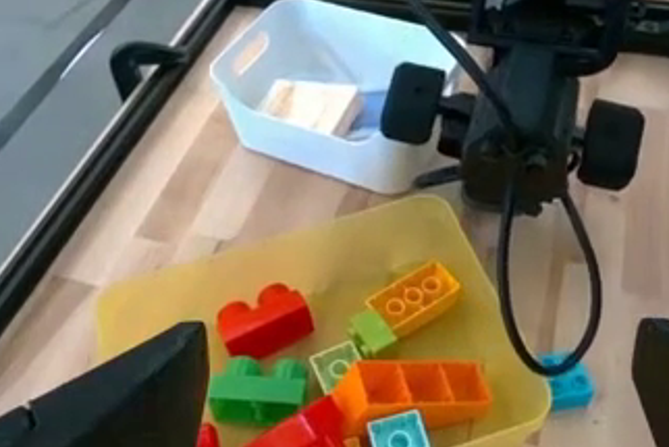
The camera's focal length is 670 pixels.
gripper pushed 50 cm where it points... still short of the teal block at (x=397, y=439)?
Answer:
no
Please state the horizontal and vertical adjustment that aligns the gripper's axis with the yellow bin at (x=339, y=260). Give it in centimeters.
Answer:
You'd move 3.1 cm left and 14.3 cm down.
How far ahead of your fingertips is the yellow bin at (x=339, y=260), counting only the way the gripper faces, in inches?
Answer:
Estimated 14.9 in.
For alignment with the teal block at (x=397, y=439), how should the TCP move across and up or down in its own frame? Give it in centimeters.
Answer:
It's 0.9 cm right and 20.1 cm down.
